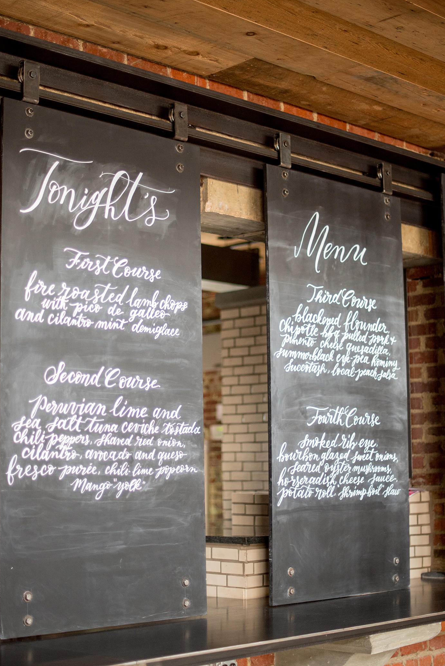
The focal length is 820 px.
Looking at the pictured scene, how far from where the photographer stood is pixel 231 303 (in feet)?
20.1

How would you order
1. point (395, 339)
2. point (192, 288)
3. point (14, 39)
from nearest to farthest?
point (14, 39), point (192, 288), point (395, 339)

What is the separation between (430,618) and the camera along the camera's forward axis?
3.32m

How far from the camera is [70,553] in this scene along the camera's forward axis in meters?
2.82

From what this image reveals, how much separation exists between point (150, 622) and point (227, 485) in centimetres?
323

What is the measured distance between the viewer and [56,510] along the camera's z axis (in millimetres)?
2809

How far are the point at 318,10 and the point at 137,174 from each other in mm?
910

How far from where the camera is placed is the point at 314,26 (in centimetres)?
310

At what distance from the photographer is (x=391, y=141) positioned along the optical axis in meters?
4.39

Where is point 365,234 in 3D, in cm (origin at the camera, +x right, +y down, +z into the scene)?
(70, -49, 401)

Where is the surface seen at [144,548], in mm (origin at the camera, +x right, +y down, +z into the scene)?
(-289, 799, 3018)

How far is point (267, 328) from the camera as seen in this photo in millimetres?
3544

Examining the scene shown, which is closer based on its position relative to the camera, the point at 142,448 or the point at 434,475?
the point at 142,448

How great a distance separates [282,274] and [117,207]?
0.87m

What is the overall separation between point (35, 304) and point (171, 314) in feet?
1.94

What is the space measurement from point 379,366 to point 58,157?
73.7 inches

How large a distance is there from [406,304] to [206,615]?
7.60 feet

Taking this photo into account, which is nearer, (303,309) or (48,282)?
(48,282)

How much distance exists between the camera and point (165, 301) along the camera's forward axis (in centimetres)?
320

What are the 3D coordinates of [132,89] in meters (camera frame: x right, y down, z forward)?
(-0.36, -0.98, 3.25)

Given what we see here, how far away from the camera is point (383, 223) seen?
4.10 m

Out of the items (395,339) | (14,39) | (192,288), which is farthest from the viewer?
(395,339)

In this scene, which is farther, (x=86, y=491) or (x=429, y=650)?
(x=429, y=650)
